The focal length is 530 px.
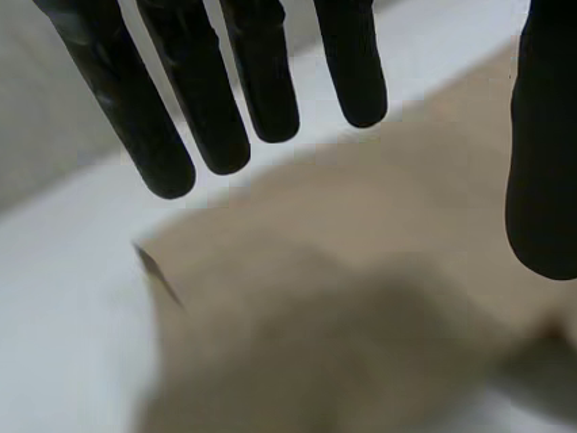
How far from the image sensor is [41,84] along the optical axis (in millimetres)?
560

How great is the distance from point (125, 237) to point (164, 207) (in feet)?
0.13

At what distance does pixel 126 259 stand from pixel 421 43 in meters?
0.35

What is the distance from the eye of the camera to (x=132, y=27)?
0.59 meters

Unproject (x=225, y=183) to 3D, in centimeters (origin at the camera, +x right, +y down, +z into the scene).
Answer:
(-4.9, -2.6, 42.5)

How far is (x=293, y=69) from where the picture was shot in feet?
2.09

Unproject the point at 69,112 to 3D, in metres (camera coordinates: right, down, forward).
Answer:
(-0.227, -0.108, 0.580)

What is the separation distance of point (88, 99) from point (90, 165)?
0.07 metres

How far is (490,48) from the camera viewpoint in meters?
0.44

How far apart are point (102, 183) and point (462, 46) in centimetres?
36.7

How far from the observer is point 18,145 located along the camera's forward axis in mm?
563

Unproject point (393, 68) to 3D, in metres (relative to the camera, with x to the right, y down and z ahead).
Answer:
(0.099, -0.139, 0.497)

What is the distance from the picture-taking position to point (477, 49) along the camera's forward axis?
452mm

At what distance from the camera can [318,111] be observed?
475 millimetres

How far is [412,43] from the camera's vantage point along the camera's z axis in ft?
1.78

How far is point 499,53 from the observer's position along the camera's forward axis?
16.82 inches

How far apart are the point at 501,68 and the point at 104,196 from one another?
0.36 meters
